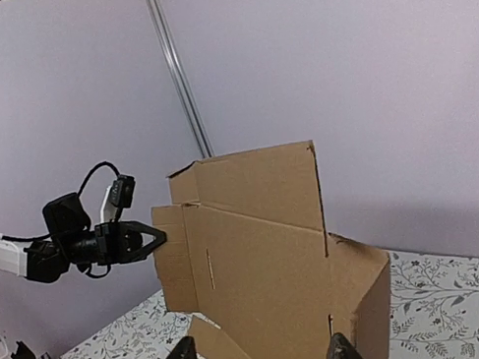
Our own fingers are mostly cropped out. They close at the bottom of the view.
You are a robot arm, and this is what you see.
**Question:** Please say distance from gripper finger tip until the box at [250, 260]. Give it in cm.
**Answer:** 22.3

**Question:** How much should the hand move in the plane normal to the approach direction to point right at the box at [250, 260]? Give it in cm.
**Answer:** left by 0.7; down by 11.7

